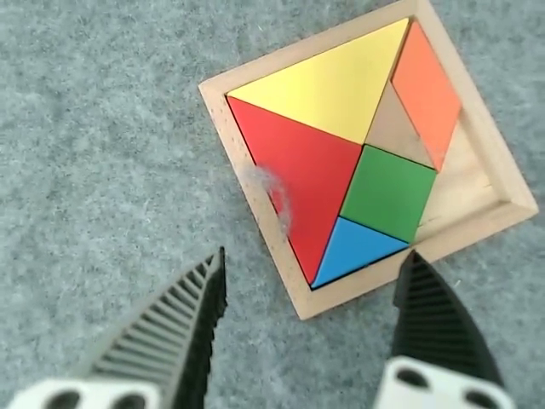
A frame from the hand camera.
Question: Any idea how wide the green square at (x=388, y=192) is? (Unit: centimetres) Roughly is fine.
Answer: around 3 centimetres

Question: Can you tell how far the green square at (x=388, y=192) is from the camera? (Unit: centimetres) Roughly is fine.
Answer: around 18 centimetres

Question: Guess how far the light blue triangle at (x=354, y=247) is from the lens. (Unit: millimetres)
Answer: around 174 millimetres

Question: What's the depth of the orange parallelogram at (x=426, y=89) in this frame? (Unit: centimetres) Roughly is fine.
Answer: around 18 centimetres

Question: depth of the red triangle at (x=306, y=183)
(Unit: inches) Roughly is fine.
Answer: around 7 inches

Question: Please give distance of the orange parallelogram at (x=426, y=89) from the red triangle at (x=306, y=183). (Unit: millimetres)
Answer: around 73 millimetres

